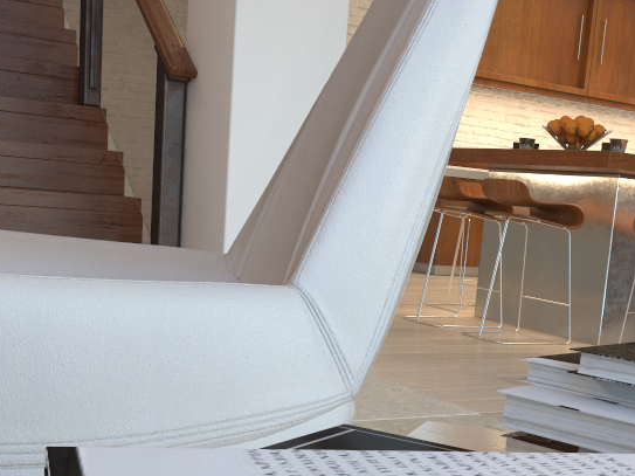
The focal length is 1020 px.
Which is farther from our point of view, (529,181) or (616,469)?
(529,181)

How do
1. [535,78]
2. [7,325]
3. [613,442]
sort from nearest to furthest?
[613,442] < [7,325] < [535,78]

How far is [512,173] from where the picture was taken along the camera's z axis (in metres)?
5.61

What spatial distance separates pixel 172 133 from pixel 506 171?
7.34 ft

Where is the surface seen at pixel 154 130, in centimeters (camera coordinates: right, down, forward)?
(-62, -40, 414)

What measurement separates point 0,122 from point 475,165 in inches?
95.1

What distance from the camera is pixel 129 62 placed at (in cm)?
452

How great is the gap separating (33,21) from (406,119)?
4407 millimetres

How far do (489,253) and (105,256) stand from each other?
4.00 meters

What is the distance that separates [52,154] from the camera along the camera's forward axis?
457 centimetres

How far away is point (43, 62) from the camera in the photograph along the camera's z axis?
5035 millimetres

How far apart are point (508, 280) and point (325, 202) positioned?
4.27 meters

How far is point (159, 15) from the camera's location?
4.23 metres

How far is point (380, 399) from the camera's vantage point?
10.6ft

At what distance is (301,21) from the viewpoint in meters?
3.86

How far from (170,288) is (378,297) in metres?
0.31

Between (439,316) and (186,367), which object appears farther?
(439,316)

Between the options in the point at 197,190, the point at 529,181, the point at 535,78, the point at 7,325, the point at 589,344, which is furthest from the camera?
the point at 535,78

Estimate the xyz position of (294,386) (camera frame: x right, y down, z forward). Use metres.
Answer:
(-0.03, 0.20, 1.35)

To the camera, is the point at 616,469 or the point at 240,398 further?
the point at 240,398

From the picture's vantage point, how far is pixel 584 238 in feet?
16.7

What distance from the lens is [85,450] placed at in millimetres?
278

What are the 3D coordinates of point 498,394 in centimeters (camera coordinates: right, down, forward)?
(63, 54, 346)
